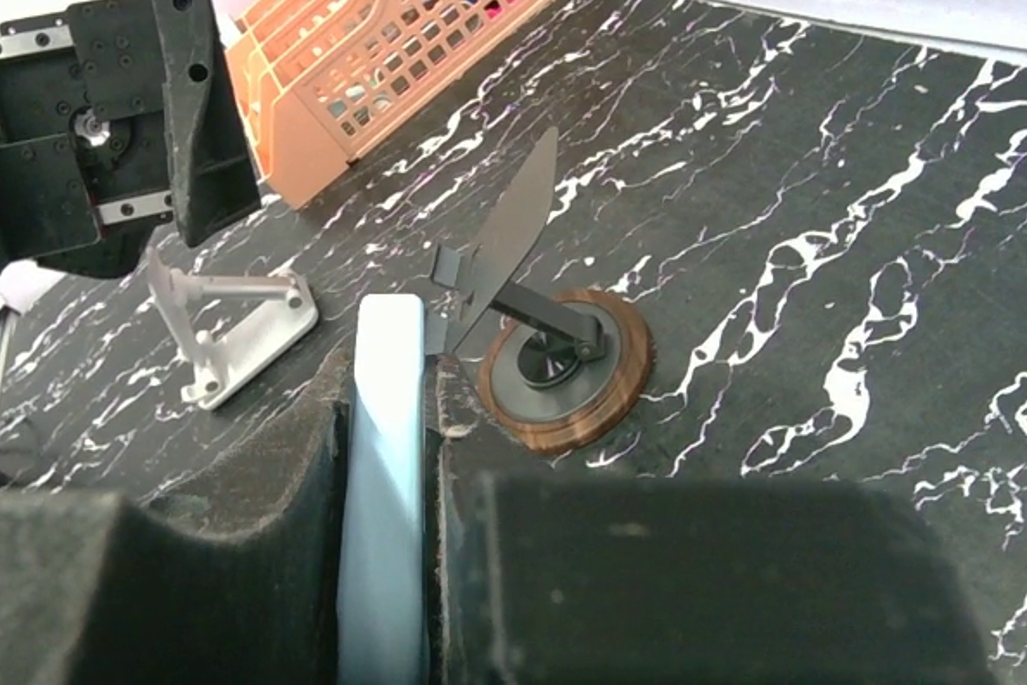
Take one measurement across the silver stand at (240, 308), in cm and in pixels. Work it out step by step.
True size ≈ 9.8 cm
Edges: (172, 331), (308, 287)
Size in pixels = sqrt((308 - 172)^2 + (331 - 287)^2) = 143 px
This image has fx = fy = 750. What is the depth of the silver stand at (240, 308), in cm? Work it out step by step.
Distance from the camera = focal length * true size / size in pixels = 750 * 9.8 / 143 = 51.4 cm
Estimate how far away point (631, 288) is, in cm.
38.9
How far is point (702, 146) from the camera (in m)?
0.43
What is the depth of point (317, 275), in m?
0.58
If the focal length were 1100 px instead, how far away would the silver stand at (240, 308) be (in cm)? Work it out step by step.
Distance from the camera = focal length * true size / size in pixels = 1100 * 9.8 / 143 = 75.4 cm
